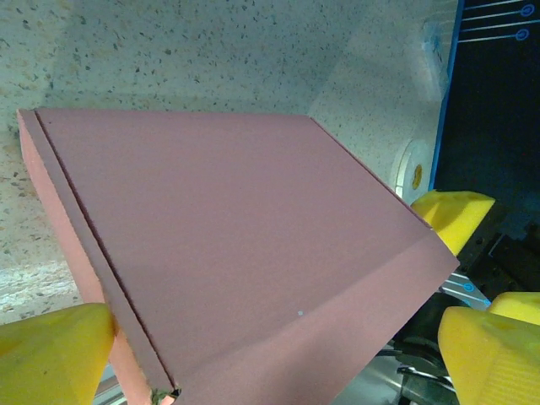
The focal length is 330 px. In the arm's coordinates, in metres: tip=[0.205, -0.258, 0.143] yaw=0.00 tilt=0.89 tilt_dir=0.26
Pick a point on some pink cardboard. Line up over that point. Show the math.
Pink cardboard: at (257, 265)
Going straight down, the gripper lands at: (233, 301)
Gap right in the image ~ 0.019 m
Gap up in the image ~ 0.003 m
Image right, in the arm's axes = (cos(yaw), sin(yaw)) = (cos(0.00), sin(0.00)) = (1.000, 0.000)
Image up, in the arm's axes = (-sin(yaw), cos(yaw)) = (0.000, 1.000)
Move = gap right * image right + gap up * image up = 0.019 * (1.000, 0.000) + 0.003 * (0.000, 1.000) = (0.019, 0.003) m
New position = tip + move = (0.205, -0.258) + (0.019, 0.003) = (0.224, -0.255) m
Distance to move = sqrt(0.019**2 + 0.003**2) = 0.019 m
Lined up already (within 0.02 m)? 0.019 < 0.02, so yes
